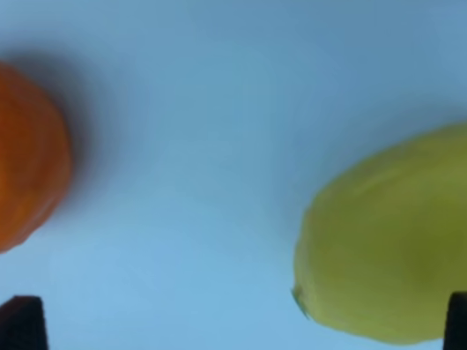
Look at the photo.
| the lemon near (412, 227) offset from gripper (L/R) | Right: 44 millimetres. |
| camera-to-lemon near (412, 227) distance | 142 millimetres. |
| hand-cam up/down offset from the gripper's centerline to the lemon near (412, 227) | Up: 10 millimetres. |
